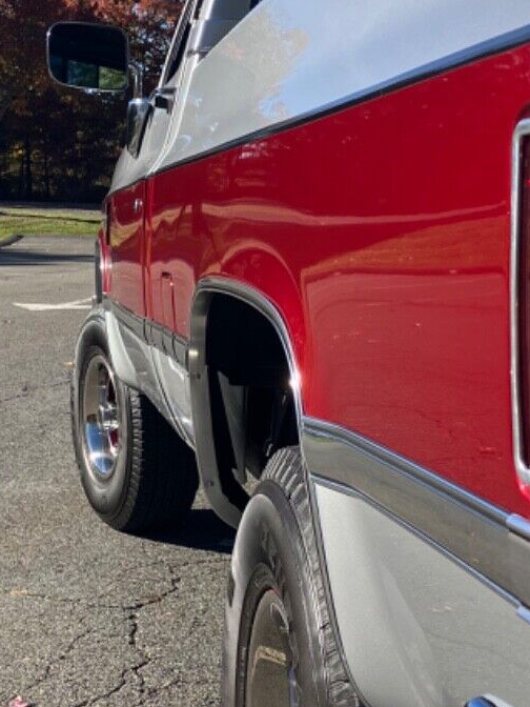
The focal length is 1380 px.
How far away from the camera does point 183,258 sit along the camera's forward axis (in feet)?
11.2

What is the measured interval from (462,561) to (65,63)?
3994 millimetres

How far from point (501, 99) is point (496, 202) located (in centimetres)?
10

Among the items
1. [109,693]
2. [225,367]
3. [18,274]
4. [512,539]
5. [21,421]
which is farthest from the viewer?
[18,274]

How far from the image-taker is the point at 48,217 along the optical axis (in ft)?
130

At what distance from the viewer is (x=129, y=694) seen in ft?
12.2

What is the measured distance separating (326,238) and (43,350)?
8.78 meters

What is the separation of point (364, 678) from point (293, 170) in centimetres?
82

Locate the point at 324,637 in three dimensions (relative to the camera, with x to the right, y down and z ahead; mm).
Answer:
(81, 390, 1922)

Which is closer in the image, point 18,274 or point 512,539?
point 512,539

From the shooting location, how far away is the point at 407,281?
1650 millimetres

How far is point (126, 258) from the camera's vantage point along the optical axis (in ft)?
15.5

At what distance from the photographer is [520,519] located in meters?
1.38

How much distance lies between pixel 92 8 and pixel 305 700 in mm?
41002

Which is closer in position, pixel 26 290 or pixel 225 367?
pixel 225 367

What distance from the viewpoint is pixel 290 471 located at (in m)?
2.27

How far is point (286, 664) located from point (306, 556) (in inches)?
14.0

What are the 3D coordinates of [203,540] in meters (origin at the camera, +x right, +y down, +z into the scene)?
(-0.24, 0.72, 5.35)

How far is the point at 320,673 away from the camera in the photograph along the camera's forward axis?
1.91 metres

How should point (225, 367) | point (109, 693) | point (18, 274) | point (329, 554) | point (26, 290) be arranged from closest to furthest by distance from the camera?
point (329, 554) → point (225, 367) → point (109, 693) → point (26, 290) → point (18, 274)

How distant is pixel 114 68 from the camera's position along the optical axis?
520cm

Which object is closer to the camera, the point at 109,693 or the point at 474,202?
the point at 474,202

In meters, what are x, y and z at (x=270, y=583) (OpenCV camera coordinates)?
(0.01, 0.38, 2.30)
